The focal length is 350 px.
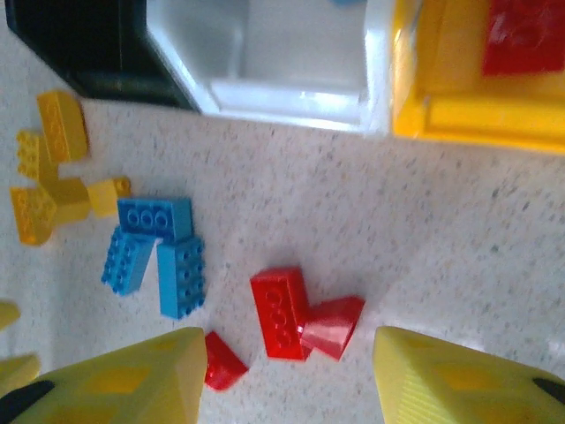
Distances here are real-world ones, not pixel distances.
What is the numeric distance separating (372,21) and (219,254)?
0.208 meters

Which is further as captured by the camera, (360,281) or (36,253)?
(36,253)

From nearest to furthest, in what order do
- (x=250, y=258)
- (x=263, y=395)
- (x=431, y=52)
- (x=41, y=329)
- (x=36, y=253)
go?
(x=431, y=52) < (x=250, y=258) < (x=263, y=395) < (x=36, y=253) < (x=41, y=329)

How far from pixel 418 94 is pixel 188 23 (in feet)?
0.399

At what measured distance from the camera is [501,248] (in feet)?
0.640

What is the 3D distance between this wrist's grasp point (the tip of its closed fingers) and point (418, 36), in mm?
121

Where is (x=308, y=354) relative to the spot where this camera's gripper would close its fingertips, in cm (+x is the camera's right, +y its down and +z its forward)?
(1.6, 6.5, 15.4)

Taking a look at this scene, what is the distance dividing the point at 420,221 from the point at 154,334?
0.277 m

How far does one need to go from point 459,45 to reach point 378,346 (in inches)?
5.99

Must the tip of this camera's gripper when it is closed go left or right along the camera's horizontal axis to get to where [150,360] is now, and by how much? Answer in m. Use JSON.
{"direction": "left", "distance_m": 0.029}

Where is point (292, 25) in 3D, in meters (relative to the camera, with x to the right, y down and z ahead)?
(0.006, -0.121, 0.219)

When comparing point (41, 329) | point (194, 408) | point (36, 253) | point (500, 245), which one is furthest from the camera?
point (41, 329)

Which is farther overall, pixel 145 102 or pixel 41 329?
pixel 41 329

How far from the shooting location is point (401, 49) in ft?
0.432

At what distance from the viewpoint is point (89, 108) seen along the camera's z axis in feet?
1.038

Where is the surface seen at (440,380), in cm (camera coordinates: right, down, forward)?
(3.0, 3.1, 6.4)

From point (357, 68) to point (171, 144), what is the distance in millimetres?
159

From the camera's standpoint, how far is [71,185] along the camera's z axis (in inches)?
13.11

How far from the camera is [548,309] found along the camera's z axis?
19.1 centimetres

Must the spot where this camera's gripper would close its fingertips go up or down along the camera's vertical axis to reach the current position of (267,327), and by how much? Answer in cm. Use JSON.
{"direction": "down", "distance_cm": 4.7}

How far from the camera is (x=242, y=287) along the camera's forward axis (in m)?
0.283

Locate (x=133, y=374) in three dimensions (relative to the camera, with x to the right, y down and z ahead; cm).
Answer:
(-3.1, 3.3, 7.1)

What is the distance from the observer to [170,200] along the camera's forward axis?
27.3 cm

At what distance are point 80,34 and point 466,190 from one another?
11.11 inches

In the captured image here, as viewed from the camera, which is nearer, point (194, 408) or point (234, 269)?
point (194, 408)

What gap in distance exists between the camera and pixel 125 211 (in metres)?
0.292

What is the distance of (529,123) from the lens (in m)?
0.145
